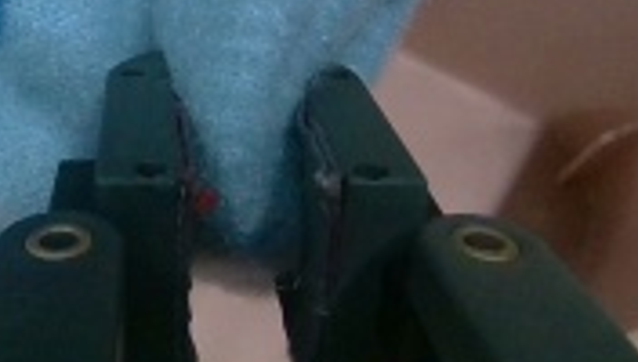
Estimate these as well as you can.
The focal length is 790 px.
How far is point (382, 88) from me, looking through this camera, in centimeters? 21.6 cm.
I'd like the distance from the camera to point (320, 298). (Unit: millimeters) Roughly 81 mm from the viewpoint.
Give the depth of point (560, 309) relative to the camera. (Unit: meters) It's 0.068 m away.
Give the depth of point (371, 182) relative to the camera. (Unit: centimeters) Roughly 7.6 cm from the viewpoint.
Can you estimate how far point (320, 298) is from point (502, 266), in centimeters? Around 1.8 cm, point to point.
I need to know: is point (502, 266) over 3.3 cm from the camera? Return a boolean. true
